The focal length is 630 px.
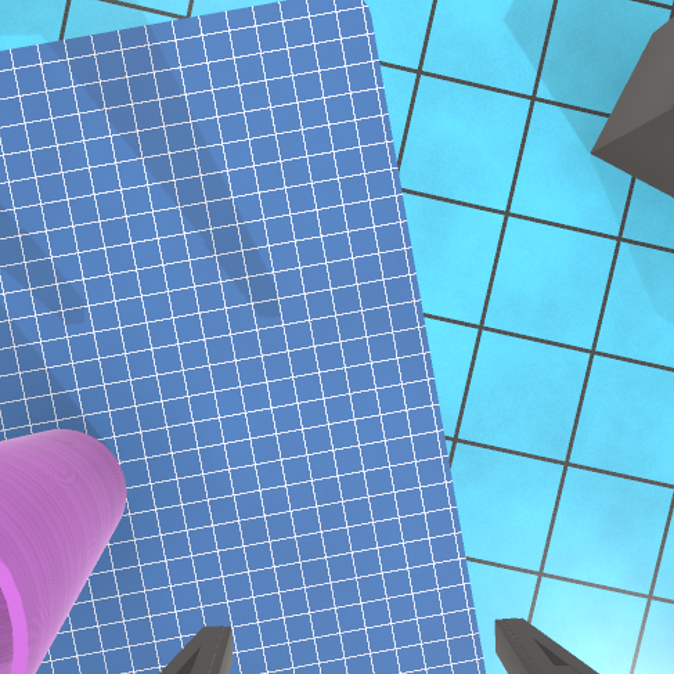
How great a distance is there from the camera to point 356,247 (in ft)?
0.759

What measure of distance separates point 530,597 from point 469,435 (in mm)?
66

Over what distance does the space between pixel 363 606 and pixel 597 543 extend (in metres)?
0.092

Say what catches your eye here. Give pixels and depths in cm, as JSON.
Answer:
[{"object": "cup", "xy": [32, 551], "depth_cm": 13.8}]

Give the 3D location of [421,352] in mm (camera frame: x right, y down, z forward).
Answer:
(31, 6, 234)

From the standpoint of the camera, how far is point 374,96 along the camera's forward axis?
22.9cm

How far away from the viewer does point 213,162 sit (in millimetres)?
228

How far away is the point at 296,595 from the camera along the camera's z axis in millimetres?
236

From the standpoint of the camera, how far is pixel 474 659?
0.241 m

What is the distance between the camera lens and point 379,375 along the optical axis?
0.768ft

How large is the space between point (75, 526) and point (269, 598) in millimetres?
95

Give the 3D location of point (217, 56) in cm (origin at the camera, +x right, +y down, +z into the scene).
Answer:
(-4.3, -10.2, 22.6)

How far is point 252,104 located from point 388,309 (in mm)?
90

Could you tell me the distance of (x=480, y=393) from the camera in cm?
23.6

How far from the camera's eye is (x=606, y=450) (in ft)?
0.787
